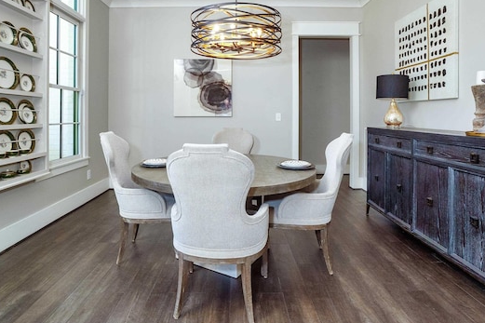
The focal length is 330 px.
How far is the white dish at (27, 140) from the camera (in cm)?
276.3
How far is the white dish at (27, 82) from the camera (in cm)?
275.4
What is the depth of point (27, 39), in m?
2.72
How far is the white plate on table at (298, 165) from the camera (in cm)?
242.8
